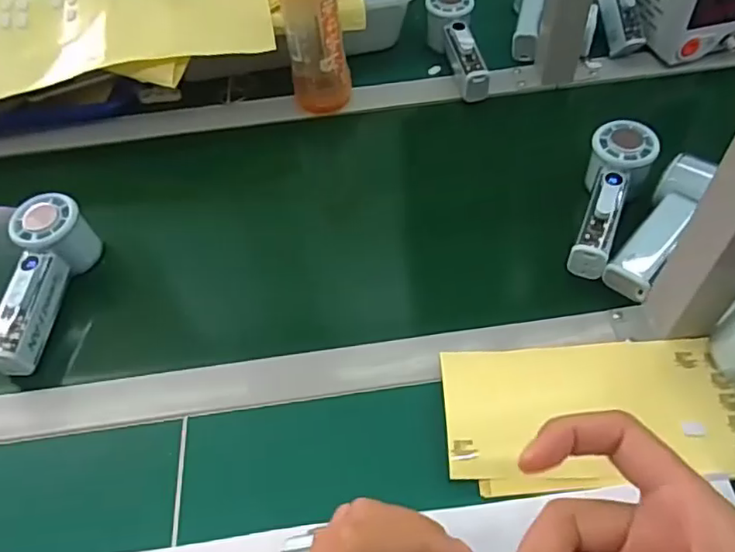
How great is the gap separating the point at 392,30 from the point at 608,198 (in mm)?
358

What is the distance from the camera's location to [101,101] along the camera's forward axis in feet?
2.227

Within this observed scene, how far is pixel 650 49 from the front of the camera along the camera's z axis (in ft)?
2.161

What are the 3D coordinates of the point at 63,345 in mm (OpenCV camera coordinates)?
(-271, 61, 523)

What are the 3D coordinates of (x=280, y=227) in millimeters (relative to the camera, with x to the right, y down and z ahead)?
(-172, -97, 1137)

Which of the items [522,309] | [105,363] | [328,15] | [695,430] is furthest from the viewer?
[105,363]

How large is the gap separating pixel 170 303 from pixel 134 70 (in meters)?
0.620

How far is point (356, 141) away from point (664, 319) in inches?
29.00

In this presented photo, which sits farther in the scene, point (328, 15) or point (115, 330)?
point (115, 330)

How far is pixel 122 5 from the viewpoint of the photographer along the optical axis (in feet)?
2.002

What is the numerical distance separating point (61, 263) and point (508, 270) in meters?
0.675

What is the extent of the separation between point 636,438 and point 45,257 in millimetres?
481

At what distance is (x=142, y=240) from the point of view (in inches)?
42.29

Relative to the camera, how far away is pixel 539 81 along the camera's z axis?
0.646 meters

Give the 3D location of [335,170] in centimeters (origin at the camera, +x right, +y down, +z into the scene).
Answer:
(-6.2, -20.6, 110.5)

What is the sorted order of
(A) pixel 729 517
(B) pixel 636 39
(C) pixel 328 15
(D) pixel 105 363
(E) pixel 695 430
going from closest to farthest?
(A) pixel 729 517 < (E) pixel 695 430 < (C) pixel 328 15 < (B) pixel 636 39 < (D) pixel 105 363

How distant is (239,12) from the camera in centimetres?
59.9

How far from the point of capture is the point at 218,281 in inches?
45.00

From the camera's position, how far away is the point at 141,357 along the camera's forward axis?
1.113 m

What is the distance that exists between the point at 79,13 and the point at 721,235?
643 millimetres

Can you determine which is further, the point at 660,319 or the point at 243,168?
the point at 243,168

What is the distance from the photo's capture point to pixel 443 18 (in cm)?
65.9

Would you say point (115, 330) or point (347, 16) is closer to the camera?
point (347, 16)
